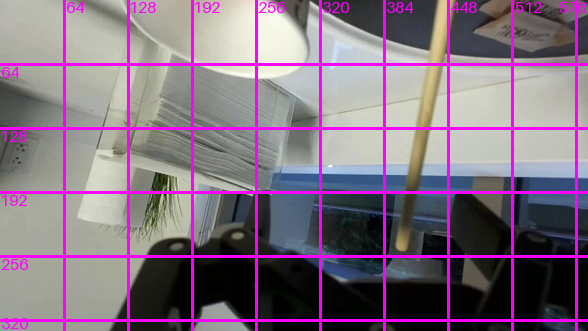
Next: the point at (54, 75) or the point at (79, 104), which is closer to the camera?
The point at (54, 75).
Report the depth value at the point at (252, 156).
~55.2cm.
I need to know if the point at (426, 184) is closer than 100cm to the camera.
Yes.
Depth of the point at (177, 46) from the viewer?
~18.9cm.
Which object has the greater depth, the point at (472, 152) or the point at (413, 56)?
The point at (472, 152).
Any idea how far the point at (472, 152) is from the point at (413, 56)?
~17.4cm.
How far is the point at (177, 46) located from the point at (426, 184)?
~63.9cm.
